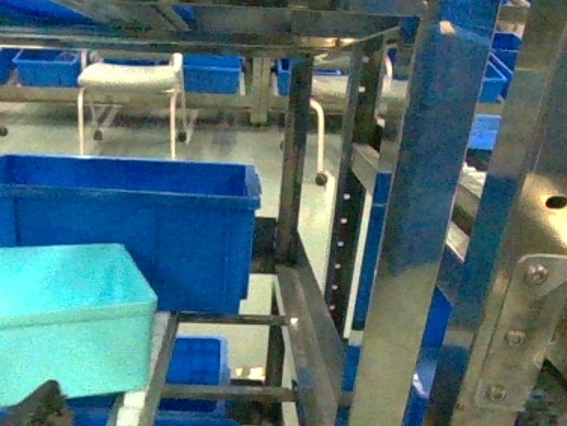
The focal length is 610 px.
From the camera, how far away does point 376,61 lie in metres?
1.015

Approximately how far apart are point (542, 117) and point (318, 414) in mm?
396

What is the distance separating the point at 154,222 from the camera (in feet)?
2.730

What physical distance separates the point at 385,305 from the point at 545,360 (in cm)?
14.9

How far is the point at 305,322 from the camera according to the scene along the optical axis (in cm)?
85.6

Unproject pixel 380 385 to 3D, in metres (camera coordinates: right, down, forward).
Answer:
(0.062, 0.112, 0.388)

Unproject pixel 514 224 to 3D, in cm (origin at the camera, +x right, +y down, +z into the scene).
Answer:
(13.9, 0.8, 37.6)

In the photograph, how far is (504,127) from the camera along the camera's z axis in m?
0.379

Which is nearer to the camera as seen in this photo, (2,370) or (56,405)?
(56,405)

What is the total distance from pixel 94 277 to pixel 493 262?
22.38 inches

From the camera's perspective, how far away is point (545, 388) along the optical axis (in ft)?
1.414

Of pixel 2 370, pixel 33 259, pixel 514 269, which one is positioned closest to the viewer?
pixel 514 269

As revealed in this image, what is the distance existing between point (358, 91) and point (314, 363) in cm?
48.0

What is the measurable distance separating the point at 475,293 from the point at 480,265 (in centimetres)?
2.0

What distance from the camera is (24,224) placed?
82.1 cm

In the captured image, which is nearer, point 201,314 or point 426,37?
point 426,37

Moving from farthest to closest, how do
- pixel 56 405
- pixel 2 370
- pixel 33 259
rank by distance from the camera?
1. pixel 33 259
2. pixel 2 370
3. pixel 56 405

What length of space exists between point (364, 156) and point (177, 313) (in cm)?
36.8

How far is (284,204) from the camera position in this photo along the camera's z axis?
1.108m

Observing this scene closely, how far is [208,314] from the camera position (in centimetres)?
88.4

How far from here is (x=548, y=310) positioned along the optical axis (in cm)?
39.9

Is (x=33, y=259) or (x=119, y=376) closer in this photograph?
(x=119, y=376)

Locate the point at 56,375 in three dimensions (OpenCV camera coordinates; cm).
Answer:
(-22.7, 16.2, 57.8)
